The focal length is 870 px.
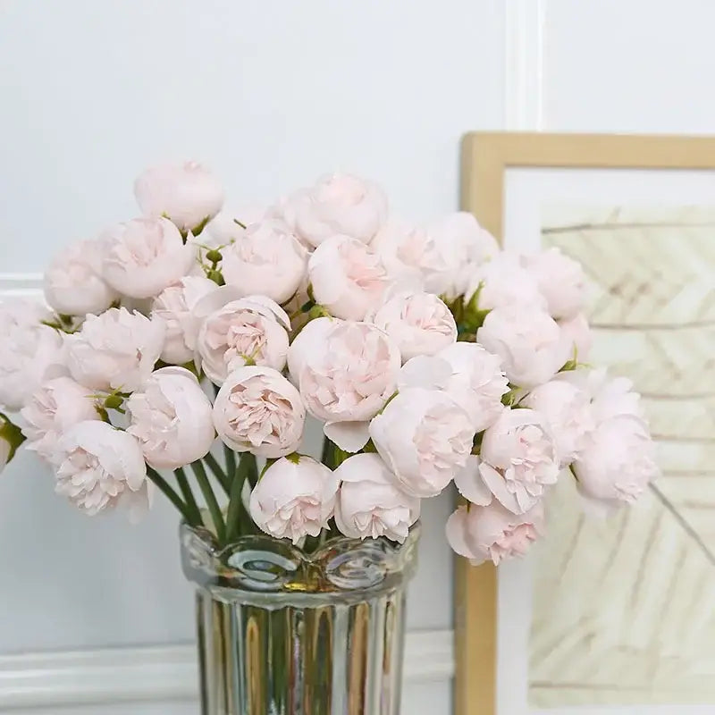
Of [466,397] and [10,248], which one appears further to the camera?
[10,248]

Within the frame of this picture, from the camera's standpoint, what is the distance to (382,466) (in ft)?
1.78

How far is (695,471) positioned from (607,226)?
10.3 inches

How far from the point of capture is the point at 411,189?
853 mm

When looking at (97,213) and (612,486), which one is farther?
(97,213)

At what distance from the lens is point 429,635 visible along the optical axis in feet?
2.83

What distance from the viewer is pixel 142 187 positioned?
63 cm

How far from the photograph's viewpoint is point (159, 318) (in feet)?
1.89

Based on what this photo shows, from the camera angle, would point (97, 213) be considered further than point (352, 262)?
Yes

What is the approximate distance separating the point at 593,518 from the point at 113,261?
54 centimetres

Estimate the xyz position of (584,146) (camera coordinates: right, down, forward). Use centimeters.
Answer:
(22, -21, 85)

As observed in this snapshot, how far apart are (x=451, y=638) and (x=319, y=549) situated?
0.31 metres

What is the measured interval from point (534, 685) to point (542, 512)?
0.29m

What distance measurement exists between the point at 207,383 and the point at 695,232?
0.51 metres

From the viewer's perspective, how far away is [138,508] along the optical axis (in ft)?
1.92

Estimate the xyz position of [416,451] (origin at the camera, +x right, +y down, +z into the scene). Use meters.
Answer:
(0.03, 0.05, 0.50)

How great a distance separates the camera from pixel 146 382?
1.80 feet

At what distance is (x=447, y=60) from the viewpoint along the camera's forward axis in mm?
850

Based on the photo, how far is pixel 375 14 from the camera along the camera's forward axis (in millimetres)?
840

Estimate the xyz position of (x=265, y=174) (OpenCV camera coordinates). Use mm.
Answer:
(-88, -176, 836)

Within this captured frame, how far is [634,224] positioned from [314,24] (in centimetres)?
37
